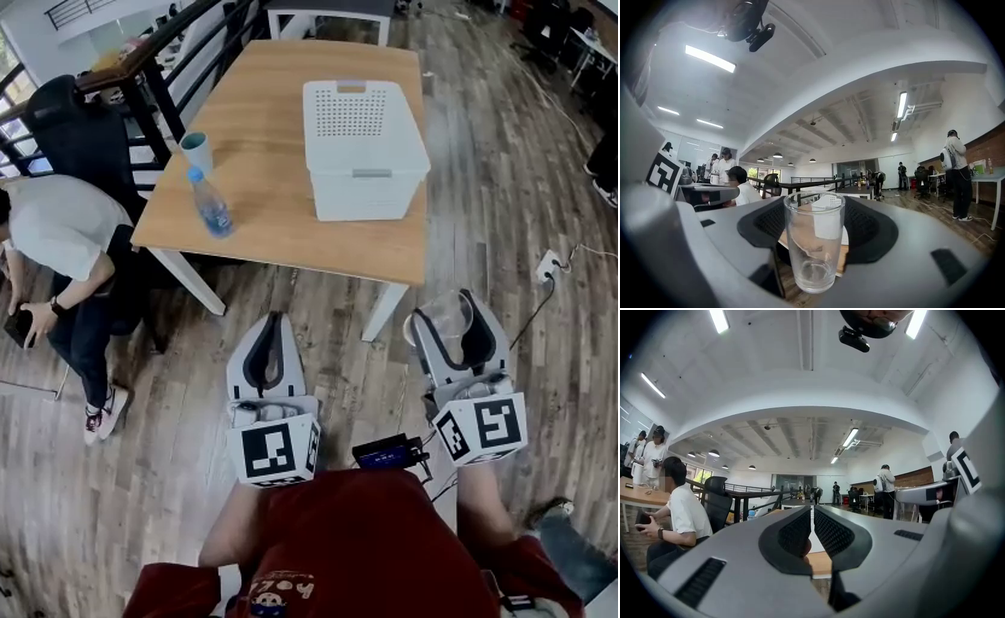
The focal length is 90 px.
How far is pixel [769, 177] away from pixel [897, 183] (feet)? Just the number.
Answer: 22.6
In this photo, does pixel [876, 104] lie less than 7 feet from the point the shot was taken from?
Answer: no
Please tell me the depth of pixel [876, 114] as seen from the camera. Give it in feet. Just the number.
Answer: 11.2
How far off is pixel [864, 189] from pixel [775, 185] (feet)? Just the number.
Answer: 6.8
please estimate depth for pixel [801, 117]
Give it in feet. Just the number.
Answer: 5.4
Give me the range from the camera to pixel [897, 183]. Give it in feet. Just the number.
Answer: 14.6
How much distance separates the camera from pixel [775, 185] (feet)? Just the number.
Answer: 3.5
